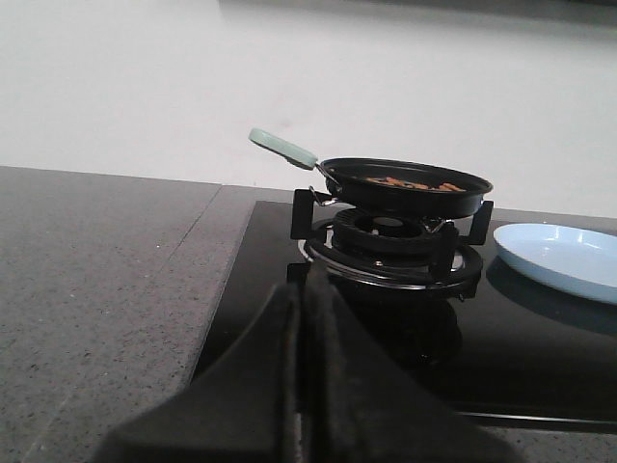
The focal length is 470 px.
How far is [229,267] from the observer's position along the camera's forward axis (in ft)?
1.416

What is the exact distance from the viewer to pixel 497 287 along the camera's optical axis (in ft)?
1.413

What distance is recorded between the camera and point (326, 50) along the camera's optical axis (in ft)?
2.260

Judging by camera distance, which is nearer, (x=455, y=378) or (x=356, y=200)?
(x=455, y=378)

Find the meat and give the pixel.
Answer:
(416, 185)

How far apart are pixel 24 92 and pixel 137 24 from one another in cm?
19.7

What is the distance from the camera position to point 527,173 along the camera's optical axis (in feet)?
2.450

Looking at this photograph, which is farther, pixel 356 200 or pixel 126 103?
pixel 126 103

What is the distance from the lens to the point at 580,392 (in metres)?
0.287

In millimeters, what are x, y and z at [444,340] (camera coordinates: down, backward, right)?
(91, -332, 95)

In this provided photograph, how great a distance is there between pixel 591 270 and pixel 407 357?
0.287 m

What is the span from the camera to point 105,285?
376 mm

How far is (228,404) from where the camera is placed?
2.55 inches

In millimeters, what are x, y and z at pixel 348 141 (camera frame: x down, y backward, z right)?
(-106, -729, 61)

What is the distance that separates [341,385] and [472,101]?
0.710 meters

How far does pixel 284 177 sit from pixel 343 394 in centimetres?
68.1

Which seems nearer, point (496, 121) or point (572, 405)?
point (572, 405)

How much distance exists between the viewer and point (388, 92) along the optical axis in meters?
0.708
